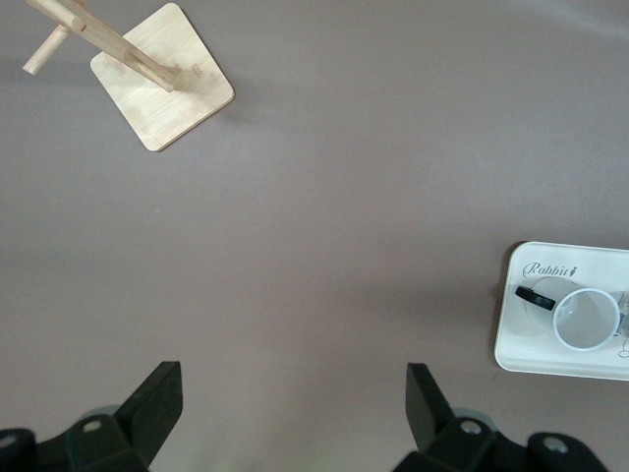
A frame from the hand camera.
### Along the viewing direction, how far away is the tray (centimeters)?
~63.4 centimeters

